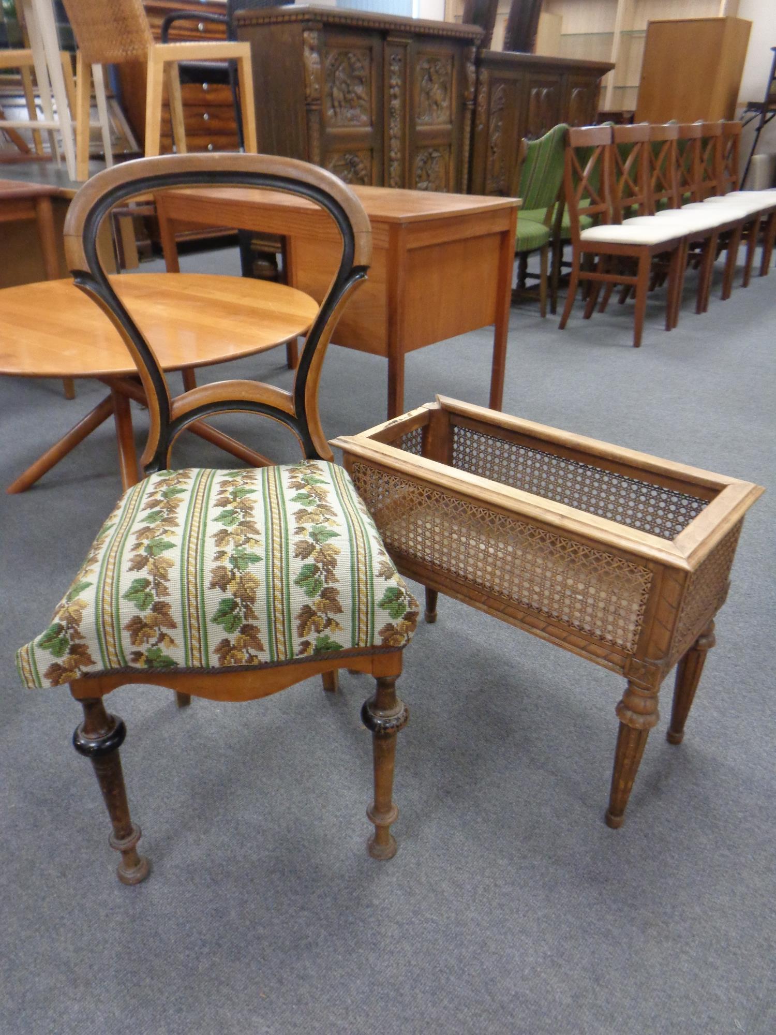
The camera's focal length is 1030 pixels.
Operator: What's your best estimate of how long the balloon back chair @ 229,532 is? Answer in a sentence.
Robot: The span of the balloon back chair @ 229,532 along its longest direction is 0.89 metres.
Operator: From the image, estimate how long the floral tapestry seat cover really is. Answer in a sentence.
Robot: The longest visible dimension of the floral tapestry seat cover is 0.46 metres.
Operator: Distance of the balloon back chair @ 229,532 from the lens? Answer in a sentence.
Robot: The distance from the camera to the balloon back chair @ 229,532 is 1.28 metres.
